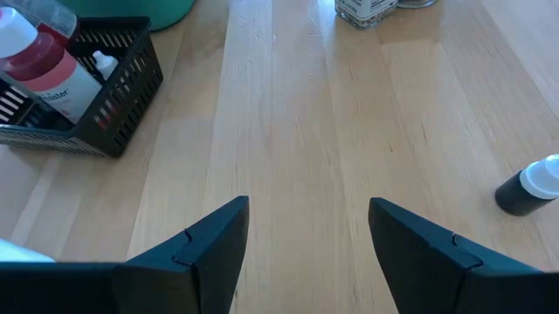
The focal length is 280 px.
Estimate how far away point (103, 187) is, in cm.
20.8
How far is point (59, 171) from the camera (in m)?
0.222
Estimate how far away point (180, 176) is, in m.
0.203
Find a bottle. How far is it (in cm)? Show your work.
Pixel: (528, 191)
Endpoints: (523, 170), (543, 205)
Size in pixels = sqrt((543 - 523)**2 + (205 - 170)**2) = 40 px
Physical size ~ 1.9 cm
Depth = focal length * physical size / size in pixels = 280 * 1.9 / 40 = 13.3 cm
